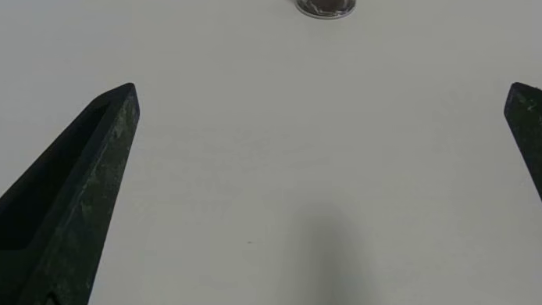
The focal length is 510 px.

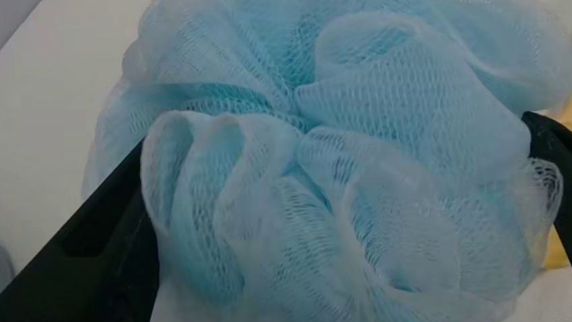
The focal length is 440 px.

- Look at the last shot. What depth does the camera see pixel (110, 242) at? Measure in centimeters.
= 8.1
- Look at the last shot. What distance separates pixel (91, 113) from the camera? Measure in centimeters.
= 24.1
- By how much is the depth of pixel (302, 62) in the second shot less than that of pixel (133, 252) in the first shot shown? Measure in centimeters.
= 10.2
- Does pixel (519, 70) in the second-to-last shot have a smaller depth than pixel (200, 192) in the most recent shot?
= no
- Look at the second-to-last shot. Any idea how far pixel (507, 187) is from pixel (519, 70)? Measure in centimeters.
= 7.9
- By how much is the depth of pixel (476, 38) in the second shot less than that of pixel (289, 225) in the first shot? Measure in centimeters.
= 10.9
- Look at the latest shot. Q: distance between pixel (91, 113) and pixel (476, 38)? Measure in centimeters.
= 20.8
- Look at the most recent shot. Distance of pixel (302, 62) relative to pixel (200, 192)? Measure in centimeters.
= 3.5
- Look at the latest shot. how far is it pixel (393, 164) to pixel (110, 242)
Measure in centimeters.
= 5.3
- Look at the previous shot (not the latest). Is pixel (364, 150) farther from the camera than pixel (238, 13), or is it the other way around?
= pixel (238, 13)
